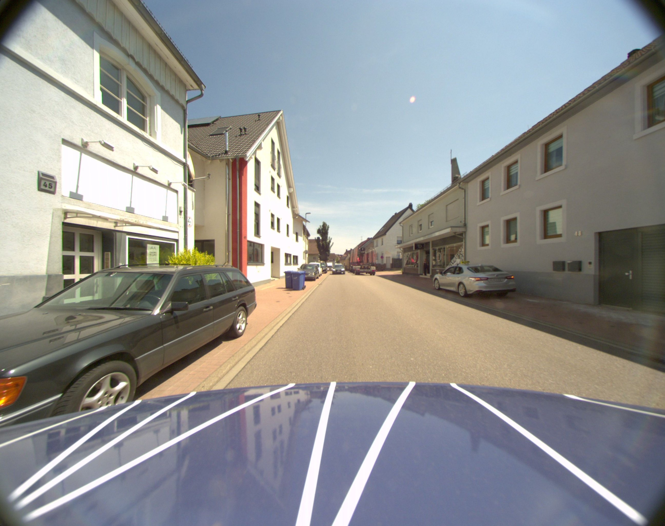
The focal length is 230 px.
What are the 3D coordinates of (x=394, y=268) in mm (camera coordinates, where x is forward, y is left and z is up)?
(42675, -11057, -567)

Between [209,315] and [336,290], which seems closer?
[209,315]

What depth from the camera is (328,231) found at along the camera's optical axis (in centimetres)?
4661

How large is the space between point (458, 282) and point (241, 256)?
11.0 metres

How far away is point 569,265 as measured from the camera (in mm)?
8417

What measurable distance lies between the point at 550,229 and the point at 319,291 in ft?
36.0

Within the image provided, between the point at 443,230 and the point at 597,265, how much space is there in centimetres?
892

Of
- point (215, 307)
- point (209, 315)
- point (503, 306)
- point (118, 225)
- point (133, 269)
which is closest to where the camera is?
point (209, 315)

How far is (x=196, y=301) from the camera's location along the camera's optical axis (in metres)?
3.61

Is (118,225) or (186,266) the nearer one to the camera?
(118,225)

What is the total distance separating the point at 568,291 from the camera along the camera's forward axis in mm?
8476

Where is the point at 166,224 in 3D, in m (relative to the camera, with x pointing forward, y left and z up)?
(7.14, 5.13, 1.27)

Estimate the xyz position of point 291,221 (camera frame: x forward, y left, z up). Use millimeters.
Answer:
(24595, 4433, 4682)

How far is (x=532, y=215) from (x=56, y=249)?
14979 millimetres

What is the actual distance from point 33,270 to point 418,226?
83.2ft

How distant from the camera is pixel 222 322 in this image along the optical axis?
13.4 ft

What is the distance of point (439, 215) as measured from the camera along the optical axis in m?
19.5

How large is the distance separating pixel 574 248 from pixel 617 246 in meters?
1.14

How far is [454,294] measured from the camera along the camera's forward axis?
39.0 feet

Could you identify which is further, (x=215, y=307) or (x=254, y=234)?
(x=254, y=234)

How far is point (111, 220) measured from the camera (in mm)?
5468

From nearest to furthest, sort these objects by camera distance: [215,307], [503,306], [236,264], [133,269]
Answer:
[215,307], [133,269], [503,306], [236,264]

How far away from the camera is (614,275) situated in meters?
7.21
